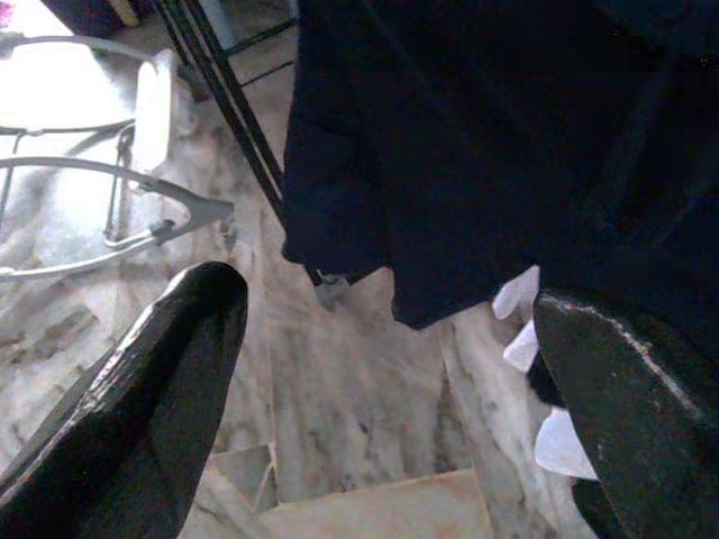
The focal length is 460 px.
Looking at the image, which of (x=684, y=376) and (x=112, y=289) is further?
(x=112, y=289)

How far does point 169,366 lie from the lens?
0.064 metres

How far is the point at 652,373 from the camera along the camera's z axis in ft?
0.213

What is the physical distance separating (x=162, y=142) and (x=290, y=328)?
1.349ft

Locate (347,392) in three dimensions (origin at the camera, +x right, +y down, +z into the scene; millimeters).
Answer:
(-26, 206, 766)

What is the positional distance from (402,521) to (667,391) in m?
0.699

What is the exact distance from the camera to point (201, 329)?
0.073 m

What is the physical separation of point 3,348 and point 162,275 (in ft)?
1.063

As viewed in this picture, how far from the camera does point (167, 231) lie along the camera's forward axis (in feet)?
3.018

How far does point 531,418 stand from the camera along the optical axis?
2.340 ft

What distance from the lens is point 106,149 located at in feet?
3.599

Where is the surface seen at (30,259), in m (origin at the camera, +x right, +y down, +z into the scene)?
(-0.712, -0.020, 0.974)

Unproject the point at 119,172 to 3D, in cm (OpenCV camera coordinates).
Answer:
(-41.3, -16.5, 77.2)

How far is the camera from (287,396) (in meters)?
0.773

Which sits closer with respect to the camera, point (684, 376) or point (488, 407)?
point (684, 376)

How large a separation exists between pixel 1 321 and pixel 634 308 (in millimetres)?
1135

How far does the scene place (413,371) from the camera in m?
0.770

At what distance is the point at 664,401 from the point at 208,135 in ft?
3.798

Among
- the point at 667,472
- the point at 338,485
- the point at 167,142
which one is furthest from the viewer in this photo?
the point at 167,142

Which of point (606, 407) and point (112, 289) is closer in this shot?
point (606, 407)

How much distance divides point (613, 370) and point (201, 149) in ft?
3.679

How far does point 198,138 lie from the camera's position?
1088 mm

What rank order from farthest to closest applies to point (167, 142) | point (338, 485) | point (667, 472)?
point (167, 142) → point (338, 485) → point (667, 472)
